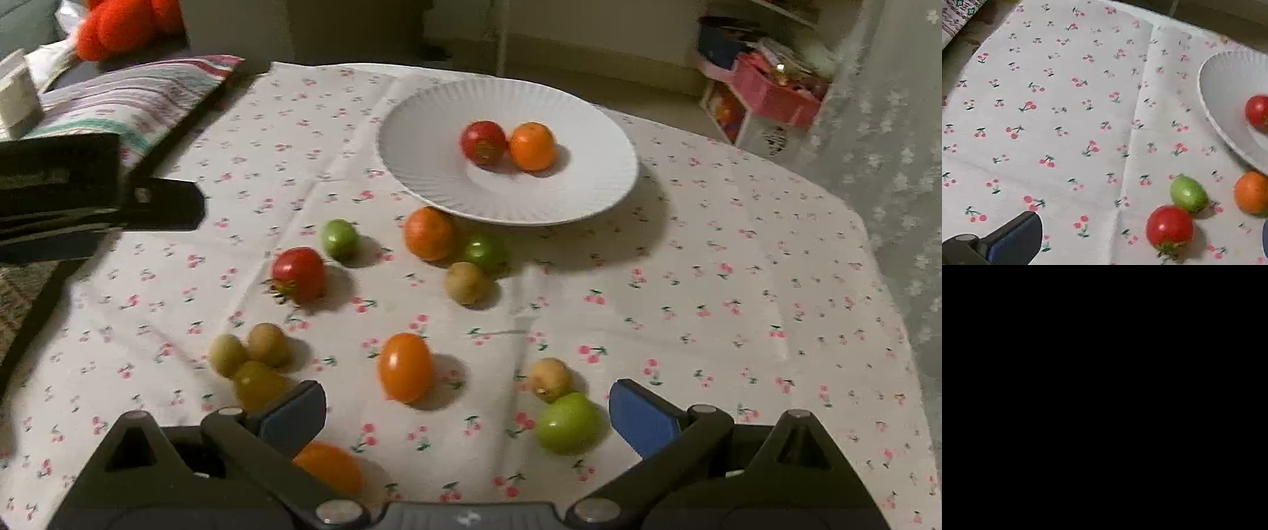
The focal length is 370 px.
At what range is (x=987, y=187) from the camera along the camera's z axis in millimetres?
277

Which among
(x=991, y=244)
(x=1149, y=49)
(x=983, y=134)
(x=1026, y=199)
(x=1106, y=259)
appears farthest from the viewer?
(x=1149, y=49)

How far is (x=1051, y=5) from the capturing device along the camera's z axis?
1.519 feet

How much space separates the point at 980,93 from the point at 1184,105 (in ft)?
0.701

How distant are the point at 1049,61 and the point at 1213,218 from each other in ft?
0.788

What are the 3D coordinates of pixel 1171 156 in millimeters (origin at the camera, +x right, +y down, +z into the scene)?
(62, 22, 337)

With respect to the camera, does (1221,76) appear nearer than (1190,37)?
Yes

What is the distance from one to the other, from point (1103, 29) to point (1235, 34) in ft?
3.220

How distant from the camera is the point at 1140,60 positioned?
431 mm

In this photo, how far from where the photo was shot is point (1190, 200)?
0.282 metres

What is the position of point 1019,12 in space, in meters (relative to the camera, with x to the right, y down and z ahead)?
(-0.115, -0.155, 0.449)

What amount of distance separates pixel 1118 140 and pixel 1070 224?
0.330 ft

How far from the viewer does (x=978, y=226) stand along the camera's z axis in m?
0.252

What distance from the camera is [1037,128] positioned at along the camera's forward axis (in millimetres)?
328

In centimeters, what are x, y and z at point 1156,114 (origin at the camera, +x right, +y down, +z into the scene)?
(5.3, -1.9, 37.0)

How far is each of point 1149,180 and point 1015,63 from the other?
7.65 inches

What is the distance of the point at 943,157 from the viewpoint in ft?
0.937

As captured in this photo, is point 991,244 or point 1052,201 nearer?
point 991,244

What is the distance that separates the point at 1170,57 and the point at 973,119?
24.9 cm

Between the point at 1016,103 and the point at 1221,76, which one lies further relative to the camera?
the point at 1221,76

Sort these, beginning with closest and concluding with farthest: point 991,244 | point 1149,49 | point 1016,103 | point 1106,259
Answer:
1. point 991,244
2. point 1106,259
3. point 1016,103
4. point 1149,49

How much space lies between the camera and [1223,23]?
131.5cm

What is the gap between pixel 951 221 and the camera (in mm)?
250
